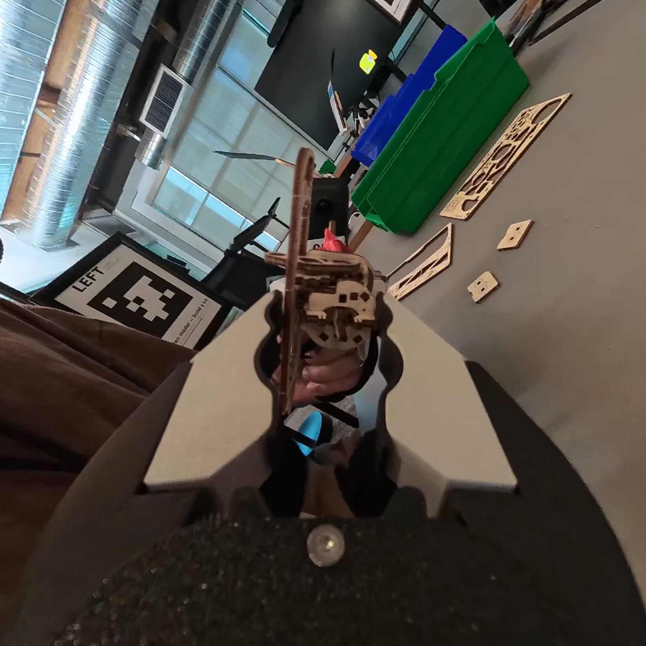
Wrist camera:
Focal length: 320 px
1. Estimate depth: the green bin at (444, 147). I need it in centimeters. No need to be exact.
Approx. 48 centimeters
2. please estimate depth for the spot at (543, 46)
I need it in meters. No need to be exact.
Approx. 0.50 meters
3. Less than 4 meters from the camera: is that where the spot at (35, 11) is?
Yes
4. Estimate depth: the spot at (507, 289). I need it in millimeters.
Approx. 267 millimeters
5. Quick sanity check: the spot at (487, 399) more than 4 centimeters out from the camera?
Yes
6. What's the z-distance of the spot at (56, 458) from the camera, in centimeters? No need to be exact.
Approx. 25 centimeters
